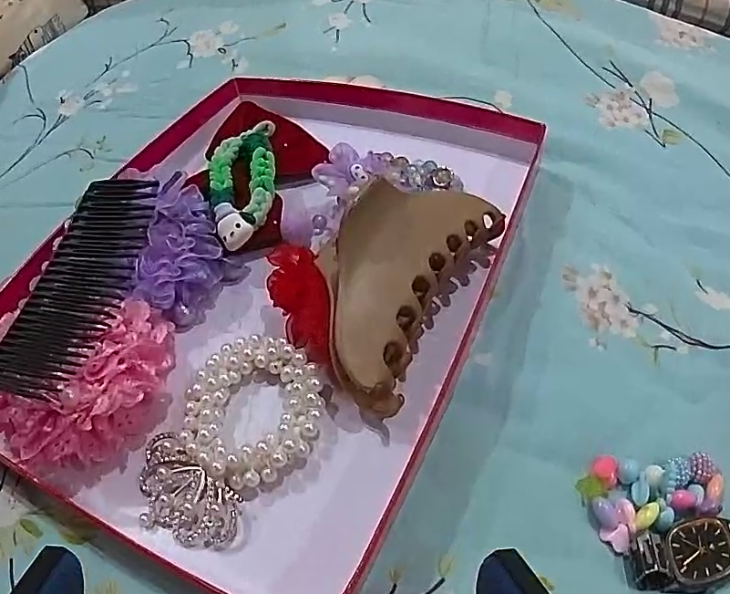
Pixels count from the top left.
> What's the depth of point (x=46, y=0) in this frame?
approx. 49.5 cm
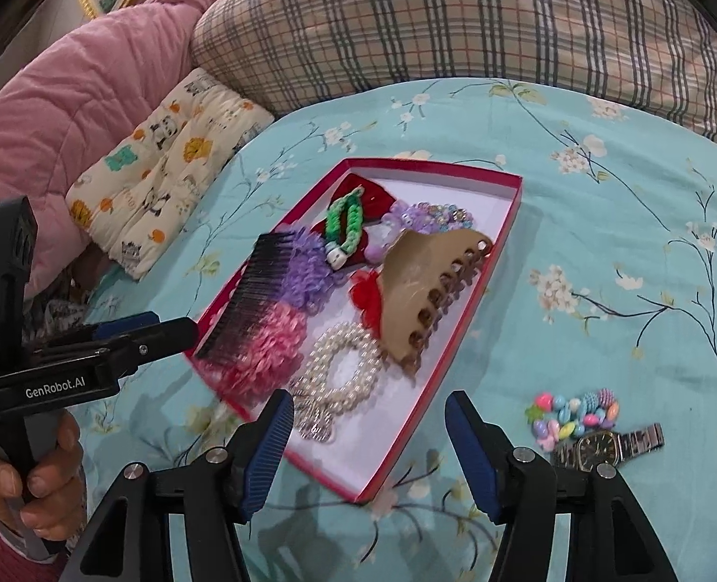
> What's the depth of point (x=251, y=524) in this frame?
approx. 15.2 cm
